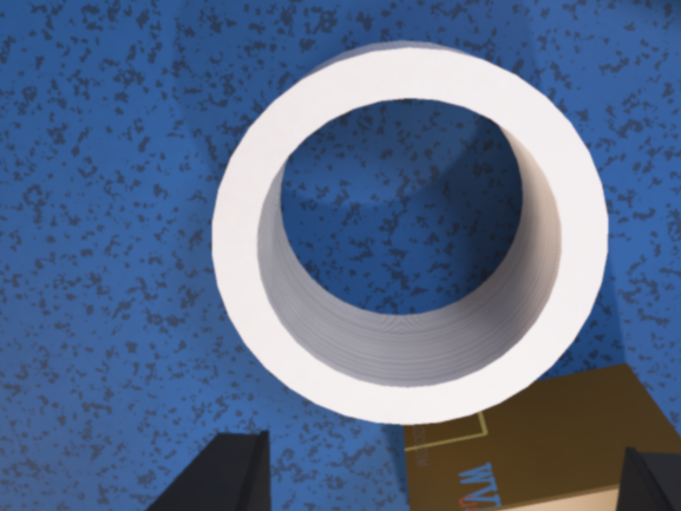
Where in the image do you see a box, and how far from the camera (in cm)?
(536, 457), 20.1 cm

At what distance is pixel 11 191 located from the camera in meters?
0.226

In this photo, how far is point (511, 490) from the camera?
0.626ft

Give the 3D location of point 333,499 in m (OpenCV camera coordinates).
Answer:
(-0.002, 0.089, 0.258)

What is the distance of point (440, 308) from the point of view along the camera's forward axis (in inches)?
9.14

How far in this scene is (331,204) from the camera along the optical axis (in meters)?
0.223

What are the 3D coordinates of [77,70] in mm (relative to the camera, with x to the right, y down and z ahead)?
(-78, -55, 213)

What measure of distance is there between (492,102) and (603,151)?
67 millimetres

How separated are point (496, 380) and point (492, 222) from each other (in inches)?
2.23

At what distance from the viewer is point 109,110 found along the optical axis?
21.6 cm

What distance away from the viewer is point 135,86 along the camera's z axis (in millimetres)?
213

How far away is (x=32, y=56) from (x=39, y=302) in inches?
3.14

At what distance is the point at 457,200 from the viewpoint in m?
0.220

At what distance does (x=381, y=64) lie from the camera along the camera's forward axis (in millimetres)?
162
